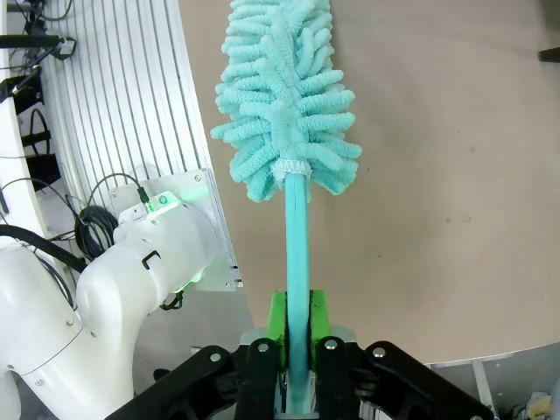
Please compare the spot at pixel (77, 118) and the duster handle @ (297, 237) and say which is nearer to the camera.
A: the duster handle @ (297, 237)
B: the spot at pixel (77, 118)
A: the duster handle @ (297, 237)
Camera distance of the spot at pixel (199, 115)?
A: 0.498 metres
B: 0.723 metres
A: 0.498 metres
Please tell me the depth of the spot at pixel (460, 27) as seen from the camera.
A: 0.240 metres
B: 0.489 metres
A: 0.240 metres
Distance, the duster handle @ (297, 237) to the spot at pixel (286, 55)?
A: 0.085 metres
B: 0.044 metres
A: 0.085 metres
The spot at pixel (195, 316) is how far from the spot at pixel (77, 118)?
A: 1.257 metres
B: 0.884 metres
B: 0.884 metres
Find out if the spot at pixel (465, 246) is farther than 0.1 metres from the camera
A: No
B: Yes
B: Yes
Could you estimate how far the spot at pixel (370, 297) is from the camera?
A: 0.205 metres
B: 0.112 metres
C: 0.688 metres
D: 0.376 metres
D: 0.376 metres
